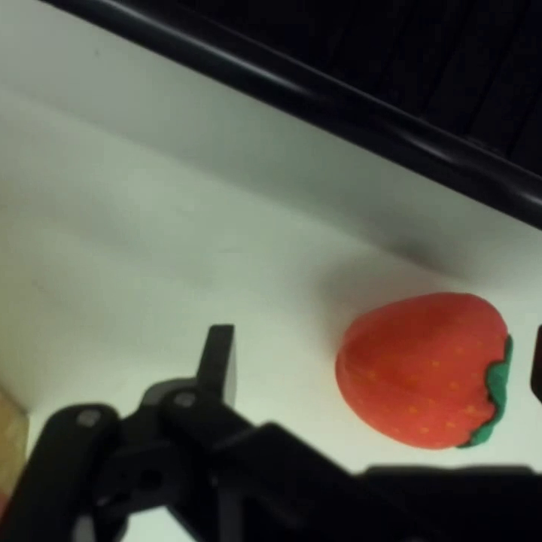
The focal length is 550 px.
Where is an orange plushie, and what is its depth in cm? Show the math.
Position in the image: (418, 372)
Edges: (335, 358), (507, 378)
Size in pixels = √((507 - 335)² + (378 - 358)²) = 173 px
Physical size ≈ 5.1 cm
Distance = focal length × physical size / size in pixels = 550 × 5.1 / 173 = 16.2 cm
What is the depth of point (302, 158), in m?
0.19
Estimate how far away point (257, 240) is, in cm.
19.4
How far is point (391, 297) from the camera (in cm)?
20.0
